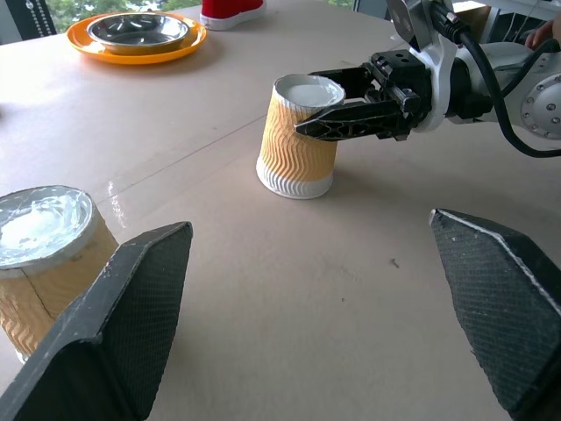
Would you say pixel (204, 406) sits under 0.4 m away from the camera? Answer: yep
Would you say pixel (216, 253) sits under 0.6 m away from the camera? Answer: yep
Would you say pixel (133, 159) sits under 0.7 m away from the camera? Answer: yep
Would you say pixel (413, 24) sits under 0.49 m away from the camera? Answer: yep
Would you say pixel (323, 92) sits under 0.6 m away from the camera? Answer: yep
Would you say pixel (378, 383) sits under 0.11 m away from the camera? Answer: nope
